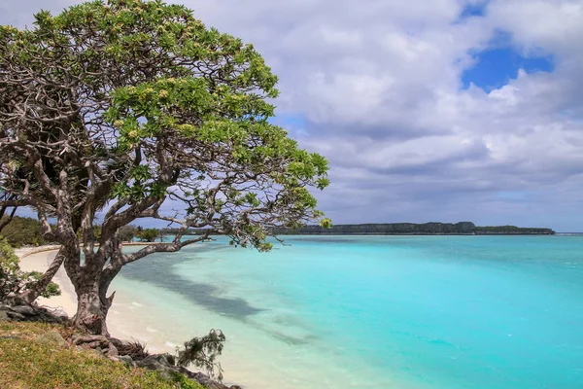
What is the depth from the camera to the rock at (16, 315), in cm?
647.1
